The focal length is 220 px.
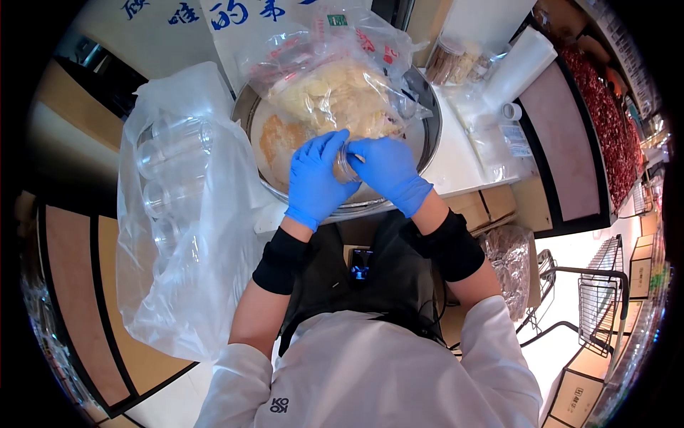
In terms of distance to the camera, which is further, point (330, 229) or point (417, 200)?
point (330, 229)

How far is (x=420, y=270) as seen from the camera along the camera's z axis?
1.631ft

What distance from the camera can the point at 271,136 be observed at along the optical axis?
473 millimetres

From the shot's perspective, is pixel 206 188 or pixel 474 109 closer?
pixel 206 188

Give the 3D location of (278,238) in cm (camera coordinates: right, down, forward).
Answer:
(-10.1, 3.9, 31.5)

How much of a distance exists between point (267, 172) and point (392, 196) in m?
0.292

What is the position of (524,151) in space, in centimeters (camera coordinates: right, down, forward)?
(54.3, -18.5, 48.3)

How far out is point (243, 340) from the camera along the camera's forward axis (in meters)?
0.273

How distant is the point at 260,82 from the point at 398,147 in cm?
37.2

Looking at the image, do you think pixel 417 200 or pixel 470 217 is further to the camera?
pixel 470 217

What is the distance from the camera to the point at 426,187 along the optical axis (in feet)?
0.953

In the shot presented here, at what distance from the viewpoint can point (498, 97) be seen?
19.27 inches

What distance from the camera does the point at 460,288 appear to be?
11.93 inches

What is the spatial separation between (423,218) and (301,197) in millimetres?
178

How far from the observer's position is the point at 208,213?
275mm

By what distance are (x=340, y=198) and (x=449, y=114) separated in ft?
1.364

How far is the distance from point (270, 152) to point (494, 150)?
22.58 inches

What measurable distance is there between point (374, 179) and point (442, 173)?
0.828ft

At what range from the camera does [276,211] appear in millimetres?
443

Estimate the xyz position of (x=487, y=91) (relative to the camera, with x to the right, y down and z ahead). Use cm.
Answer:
(44.2, -37.6, 50.0)

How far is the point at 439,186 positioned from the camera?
45.8cm
